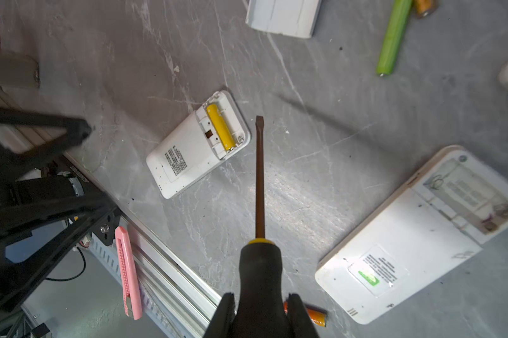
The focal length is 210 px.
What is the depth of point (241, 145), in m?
0.201
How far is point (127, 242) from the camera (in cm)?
30.3
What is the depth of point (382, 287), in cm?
16.2
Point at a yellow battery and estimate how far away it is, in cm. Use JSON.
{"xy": [216, 117], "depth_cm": 20.1}
